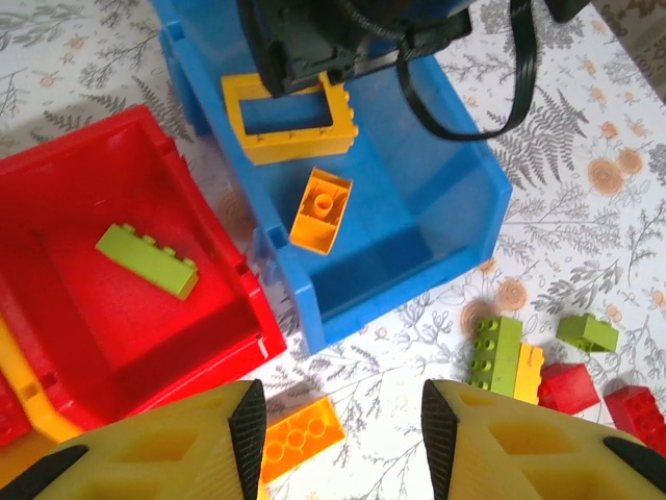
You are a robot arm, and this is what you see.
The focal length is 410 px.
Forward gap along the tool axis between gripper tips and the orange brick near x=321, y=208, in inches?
8.6 inches
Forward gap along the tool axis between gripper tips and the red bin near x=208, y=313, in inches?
7.1 inches
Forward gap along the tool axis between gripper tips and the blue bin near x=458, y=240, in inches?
8.2 inches
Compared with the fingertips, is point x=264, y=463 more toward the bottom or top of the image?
Bottom
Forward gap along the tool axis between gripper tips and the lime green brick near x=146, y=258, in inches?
6.7 inches
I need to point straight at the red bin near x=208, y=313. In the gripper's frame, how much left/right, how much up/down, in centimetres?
Left 9.8 centimetres; down 10.1 centimetres
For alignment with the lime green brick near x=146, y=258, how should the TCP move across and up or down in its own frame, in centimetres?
Left 13.0 centimetres; down 5.1 centimetres
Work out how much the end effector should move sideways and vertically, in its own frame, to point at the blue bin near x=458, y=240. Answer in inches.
Right 3.5 inches; down 2.1 inches
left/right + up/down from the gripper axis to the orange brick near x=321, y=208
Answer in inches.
Left 0.6 inches; down 1.3 inches
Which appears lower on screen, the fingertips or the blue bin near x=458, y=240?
The fingertips
